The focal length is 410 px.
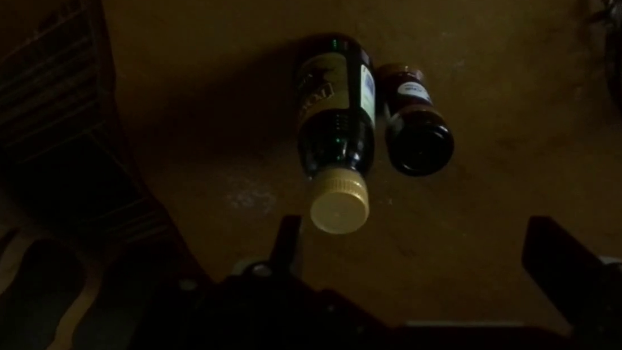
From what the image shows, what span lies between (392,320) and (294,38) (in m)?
0.439

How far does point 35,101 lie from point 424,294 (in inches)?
28.91

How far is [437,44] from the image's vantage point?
0.378 meters

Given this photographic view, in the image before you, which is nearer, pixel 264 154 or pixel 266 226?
pixel 264 154

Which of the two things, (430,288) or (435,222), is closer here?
(435,222)

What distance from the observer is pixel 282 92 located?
0.412 meters

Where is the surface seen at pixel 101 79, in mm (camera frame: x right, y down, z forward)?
(-202, -92, 416)

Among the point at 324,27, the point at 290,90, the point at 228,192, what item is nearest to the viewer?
the point at 324,27

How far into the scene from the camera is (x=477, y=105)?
1.348 feet

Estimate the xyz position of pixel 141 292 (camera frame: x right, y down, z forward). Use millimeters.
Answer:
(-396, 275, 984)

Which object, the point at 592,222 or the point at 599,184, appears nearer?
the point at 599,184

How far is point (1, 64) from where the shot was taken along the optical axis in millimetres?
775

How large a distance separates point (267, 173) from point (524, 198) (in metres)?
0.303

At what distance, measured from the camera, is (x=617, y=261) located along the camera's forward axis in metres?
0.529

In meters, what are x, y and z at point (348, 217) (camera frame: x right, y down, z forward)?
(0.020, 0.023, 0.220)

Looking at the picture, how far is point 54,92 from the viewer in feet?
2.451

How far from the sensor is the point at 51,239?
89.6 cm

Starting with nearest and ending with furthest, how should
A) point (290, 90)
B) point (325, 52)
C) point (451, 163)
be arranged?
point (325, 52) < point (290, 90) < point (451, 163)

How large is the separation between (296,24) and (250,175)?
175mm

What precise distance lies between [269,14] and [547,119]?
29.6 cm

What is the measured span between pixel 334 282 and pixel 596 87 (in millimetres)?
383

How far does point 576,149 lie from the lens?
0.436m

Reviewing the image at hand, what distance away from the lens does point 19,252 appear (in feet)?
2.744
